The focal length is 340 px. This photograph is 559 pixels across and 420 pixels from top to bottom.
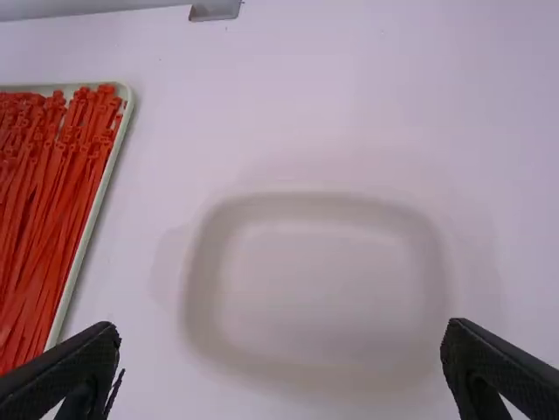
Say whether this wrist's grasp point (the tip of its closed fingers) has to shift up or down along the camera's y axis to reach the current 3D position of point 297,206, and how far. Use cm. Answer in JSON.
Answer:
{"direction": "up", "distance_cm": 4.1}

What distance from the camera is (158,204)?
1.069ft

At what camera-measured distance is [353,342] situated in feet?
0.81

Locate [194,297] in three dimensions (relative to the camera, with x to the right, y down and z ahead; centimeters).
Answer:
(-6.6, 6.3, 26.2)

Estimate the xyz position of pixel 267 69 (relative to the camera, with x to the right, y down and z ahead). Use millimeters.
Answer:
(-14, -151, 358)

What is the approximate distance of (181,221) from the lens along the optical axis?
314 millimetres

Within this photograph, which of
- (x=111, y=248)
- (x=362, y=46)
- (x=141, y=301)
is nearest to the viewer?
(x=141, y=301)

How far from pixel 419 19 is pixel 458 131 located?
0.447ft

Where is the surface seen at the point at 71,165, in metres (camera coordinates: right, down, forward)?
(-0.215, -0.049, 0.349)

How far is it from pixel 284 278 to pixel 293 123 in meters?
0.15

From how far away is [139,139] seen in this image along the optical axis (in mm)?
359

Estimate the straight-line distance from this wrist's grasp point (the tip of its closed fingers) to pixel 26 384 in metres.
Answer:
0.06

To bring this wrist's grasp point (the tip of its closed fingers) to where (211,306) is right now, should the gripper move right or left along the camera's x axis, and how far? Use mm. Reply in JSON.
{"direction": "left", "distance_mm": 56}

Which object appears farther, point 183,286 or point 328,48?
point 328,48

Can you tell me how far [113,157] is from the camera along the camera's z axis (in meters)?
0.34

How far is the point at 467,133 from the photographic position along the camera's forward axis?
0.949ft

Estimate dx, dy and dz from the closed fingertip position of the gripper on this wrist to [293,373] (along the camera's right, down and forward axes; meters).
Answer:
(0.009, 0.081, 0.154)

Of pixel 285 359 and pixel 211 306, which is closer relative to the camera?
pixel 285 359

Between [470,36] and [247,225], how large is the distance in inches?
10.91

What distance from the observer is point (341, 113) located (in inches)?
12.64

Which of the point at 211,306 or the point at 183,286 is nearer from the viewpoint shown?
the point at 183,286

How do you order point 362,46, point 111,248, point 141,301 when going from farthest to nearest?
point 362,46 → point 111,248 → point 141,301

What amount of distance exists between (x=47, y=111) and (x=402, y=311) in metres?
0.43

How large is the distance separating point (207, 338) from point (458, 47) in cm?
34.5

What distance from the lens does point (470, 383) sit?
0.08m

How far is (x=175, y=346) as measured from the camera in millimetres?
275

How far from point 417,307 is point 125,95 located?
0.36m
